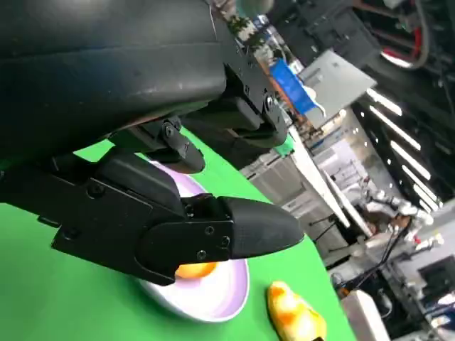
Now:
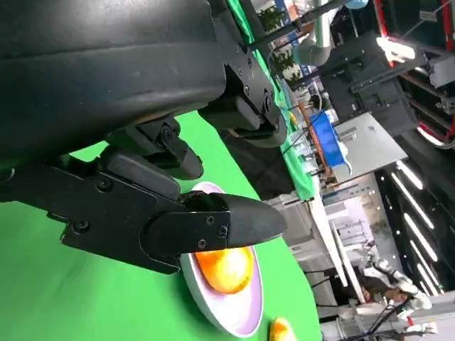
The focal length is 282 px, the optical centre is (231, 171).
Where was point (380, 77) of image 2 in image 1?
[332, 11]
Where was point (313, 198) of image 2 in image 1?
[293, 150]
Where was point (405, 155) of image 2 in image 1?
[374, 83]
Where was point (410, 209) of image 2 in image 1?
[395, 136]
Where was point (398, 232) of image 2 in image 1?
[389, 161]
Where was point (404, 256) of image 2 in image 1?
[400, 181]
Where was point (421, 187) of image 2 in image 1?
[400, 113]
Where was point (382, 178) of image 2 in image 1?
[362, 114]
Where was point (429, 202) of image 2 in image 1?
[411, 125]
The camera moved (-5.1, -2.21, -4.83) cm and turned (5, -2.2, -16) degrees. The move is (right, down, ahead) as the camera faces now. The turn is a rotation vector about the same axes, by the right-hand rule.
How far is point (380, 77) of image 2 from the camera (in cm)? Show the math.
Same point in image 1: (332, 11)
Lens distortion: small
Without the rotation = (332, 11) rotated by (-5, 2.2, 16) degrees = (376, 73)
Disparity in x = 376 - 380 = -4 px, too small to triangulate
Estimated depth ≈ 229.9 cm
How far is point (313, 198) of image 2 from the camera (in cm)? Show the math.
Same point in image 1: (293, 150)
Lens distortion: small
Without the rotation = (293, 150) rotated by (-5, 2.2, 16) degrees = (304, 194)
Disparity in x = 304 - 313 = -9 px, too small to triangulate
Estimated depth ≈ 120.9 cm
